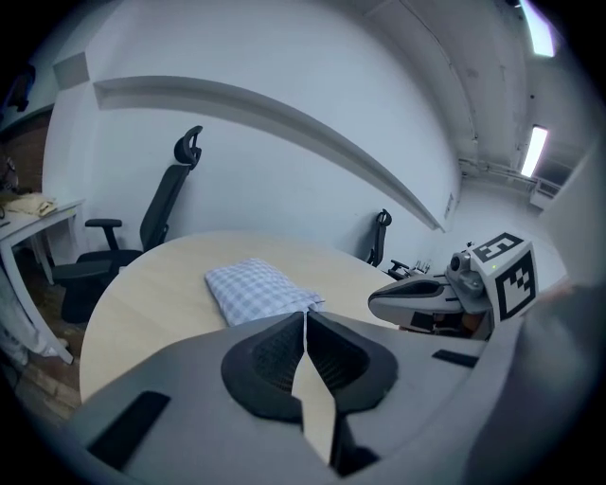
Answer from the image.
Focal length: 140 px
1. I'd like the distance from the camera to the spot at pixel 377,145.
102.6 cm
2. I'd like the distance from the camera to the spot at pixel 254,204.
93.0 cm
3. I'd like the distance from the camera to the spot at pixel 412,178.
140.3 cm
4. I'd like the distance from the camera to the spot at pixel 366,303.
39.2 cm
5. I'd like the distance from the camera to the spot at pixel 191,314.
18.9 cm
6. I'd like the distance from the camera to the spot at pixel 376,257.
140.0 cm
